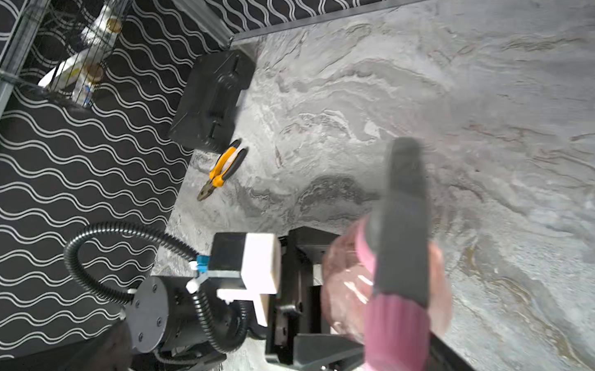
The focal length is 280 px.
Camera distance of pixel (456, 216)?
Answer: 38.1 cm
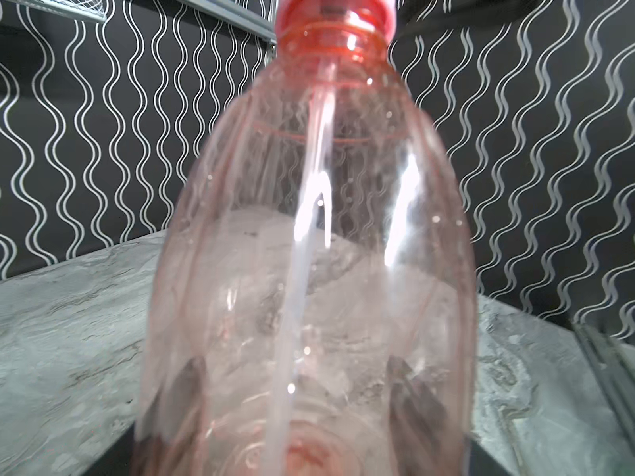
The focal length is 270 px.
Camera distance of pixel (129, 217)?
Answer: 43.8 cm
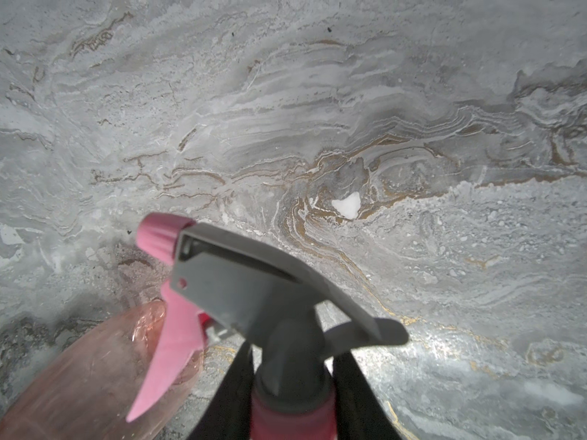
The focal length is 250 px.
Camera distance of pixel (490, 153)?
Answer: 16.2 cm
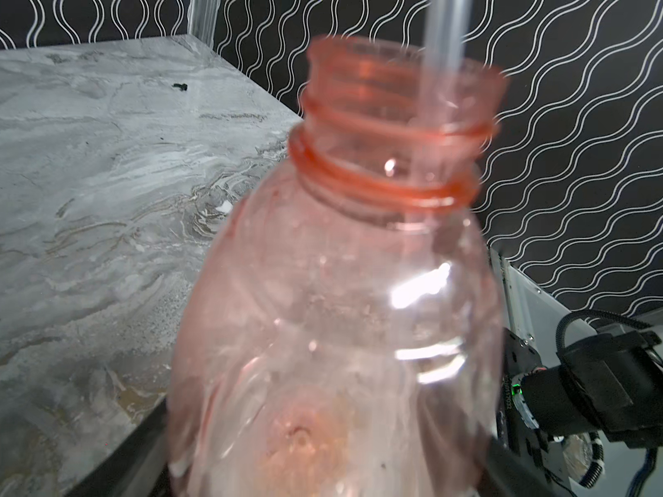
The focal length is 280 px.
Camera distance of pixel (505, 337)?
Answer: 43.5 cm
